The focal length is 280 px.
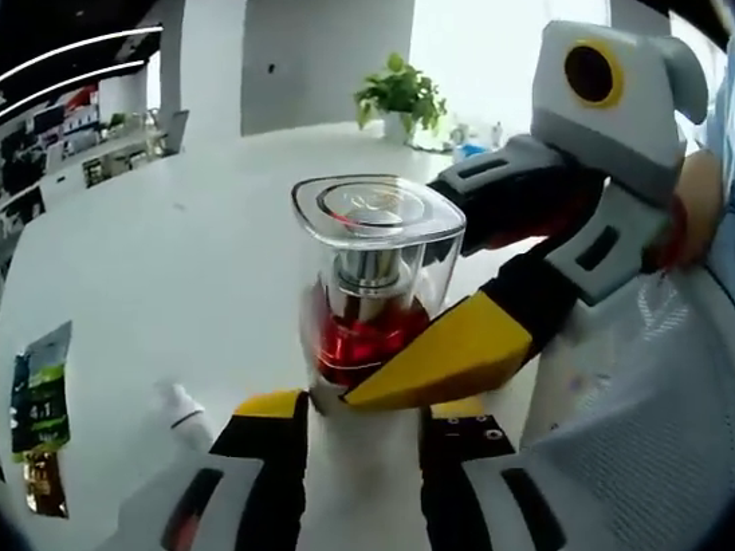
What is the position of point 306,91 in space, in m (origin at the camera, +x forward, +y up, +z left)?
(2.502, 1.931, 0.641)

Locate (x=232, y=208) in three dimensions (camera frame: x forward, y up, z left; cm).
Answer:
(43.8, 11.3, 23.0)

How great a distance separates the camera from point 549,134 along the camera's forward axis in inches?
4.01

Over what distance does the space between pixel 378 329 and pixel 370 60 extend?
9.503 feet

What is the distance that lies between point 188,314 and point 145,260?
148 millimetres

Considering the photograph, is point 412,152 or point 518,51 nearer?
point 412,152

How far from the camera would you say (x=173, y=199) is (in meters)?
0.470

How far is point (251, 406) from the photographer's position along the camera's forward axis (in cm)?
8.8

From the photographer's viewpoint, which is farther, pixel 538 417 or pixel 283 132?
pixel 283 132

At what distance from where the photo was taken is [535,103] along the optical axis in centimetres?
9.9

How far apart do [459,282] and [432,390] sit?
269mm

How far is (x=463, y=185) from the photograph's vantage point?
108mm

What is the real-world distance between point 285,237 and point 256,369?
0.209 meters

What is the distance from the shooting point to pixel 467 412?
0.086m

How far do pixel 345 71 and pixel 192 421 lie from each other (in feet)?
9.831

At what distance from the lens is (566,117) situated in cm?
8.3

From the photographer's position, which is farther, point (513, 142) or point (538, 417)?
point (538, 417)

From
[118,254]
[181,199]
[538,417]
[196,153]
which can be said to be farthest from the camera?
[196,153]

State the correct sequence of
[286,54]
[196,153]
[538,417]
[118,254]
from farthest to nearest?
1. [286,54]
2. [196,153]
3. [118,254]
4. [538,417]

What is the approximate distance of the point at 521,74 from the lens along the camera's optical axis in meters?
1.604

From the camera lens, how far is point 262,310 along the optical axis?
25.5 centimetres

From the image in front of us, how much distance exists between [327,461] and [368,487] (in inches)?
1.20

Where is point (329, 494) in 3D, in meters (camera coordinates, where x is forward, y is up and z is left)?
(0.133, -0.132, 0.022)
